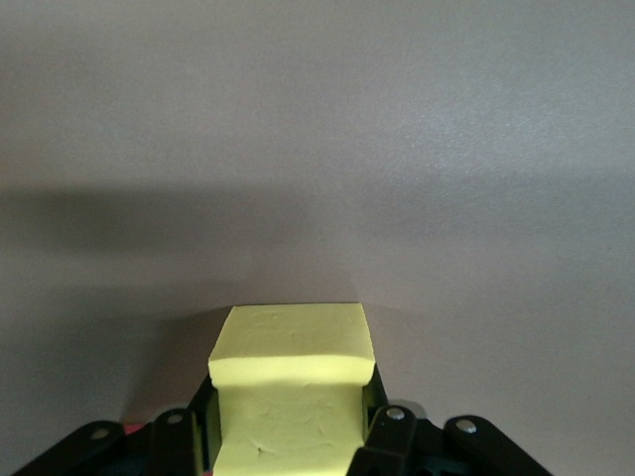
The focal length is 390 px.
The camera is separated from the spot at column 436, row 100 by 17.6 cm.
Of the spot at column 22, row 107 and the spot at column 392, row 444, the one with the larger depth is the spot at column 22, row 107.
Of the spot at column 168, row 433 and the spot at column 329, row 131, the camera is closer to the spot at column 168, row 433.
The range from the camera to the spot at column 394, row 396 is 19.9 cm.
Along the camera's viewing axis, the spot at column 144, row 279 is 18.6 cm out.
